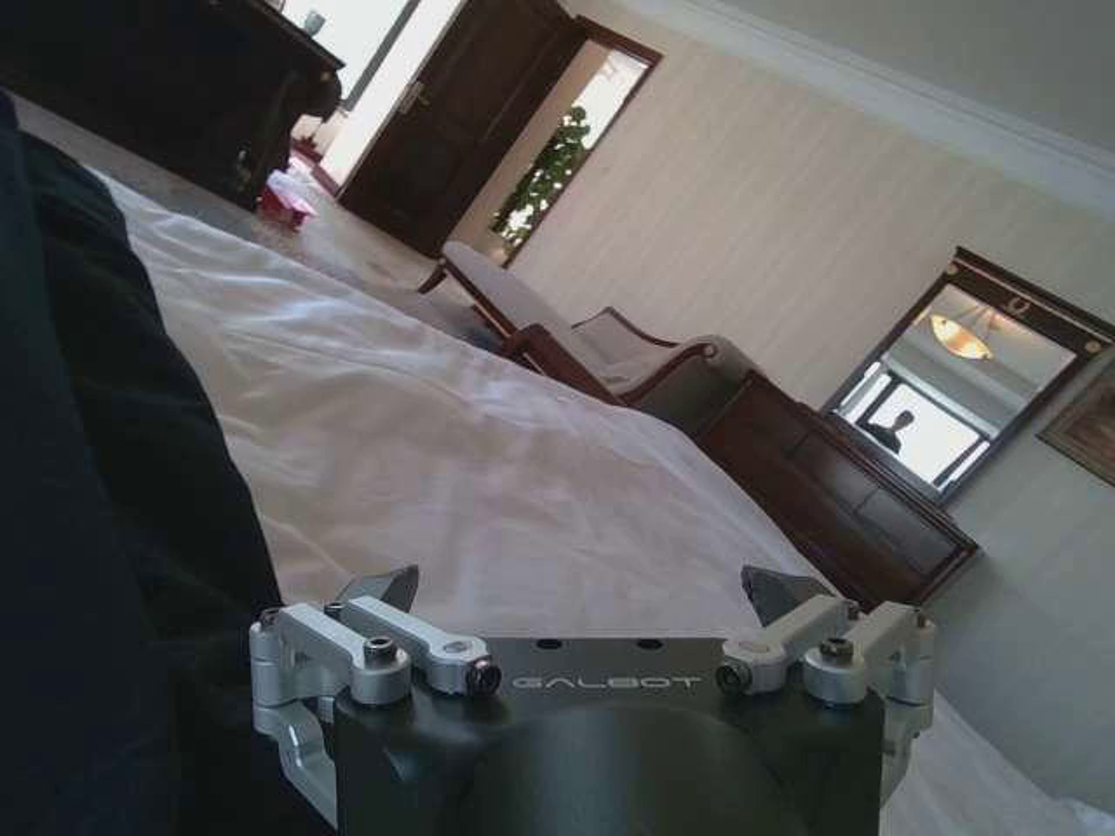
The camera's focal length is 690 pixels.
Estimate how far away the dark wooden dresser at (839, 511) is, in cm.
276.2
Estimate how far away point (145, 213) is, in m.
0.634
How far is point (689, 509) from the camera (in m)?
1.012
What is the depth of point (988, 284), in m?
3.007
